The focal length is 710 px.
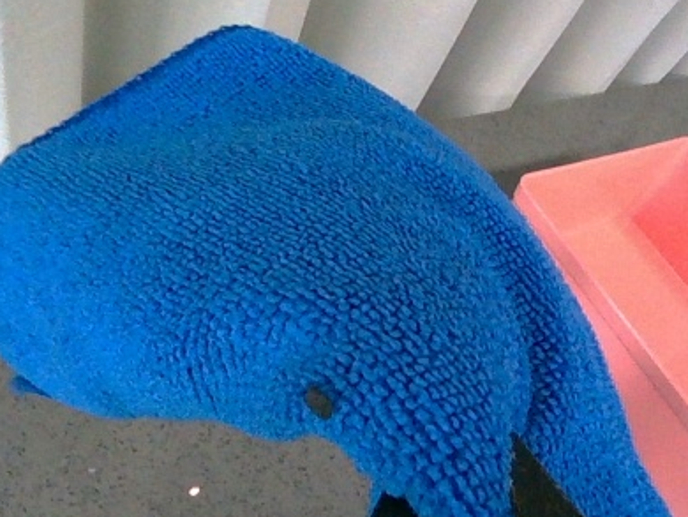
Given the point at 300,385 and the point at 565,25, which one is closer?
the point at 300,385

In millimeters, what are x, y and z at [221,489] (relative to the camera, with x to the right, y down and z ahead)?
(-71, 134, 406)

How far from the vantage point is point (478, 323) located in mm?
96

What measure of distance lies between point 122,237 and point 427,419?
6.0cm

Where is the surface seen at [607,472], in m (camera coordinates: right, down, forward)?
(0.044, 0.036, 0.112)

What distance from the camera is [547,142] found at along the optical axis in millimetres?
730

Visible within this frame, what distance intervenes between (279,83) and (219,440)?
1.004ft

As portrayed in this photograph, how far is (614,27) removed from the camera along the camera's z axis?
728 mm

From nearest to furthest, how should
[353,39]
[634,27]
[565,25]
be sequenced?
[353,39] → [565,25] → [634,27]

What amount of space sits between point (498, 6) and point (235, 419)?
0.596 meters

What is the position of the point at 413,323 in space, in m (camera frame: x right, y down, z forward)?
(0.009, 0.008, 0.089)

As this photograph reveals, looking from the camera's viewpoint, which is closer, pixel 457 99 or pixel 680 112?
pixel 457 99

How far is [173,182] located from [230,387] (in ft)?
0.140

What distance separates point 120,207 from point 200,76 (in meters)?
0.056

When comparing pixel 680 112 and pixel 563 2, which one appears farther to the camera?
pixel 680 112

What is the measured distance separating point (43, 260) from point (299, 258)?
4.9 cm

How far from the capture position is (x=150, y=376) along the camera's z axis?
99mm

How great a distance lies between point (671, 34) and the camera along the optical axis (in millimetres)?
811

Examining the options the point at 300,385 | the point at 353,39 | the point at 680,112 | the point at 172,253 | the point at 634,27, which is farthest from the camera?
the point at 680,112

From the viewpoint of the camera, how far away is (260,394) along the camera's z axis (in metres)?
0.089

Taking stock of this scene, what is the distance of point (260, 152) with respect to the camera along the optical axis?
0.419 feet

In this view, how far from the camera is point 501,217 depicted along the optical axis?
131mm

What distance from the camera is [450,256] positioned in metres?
0.107
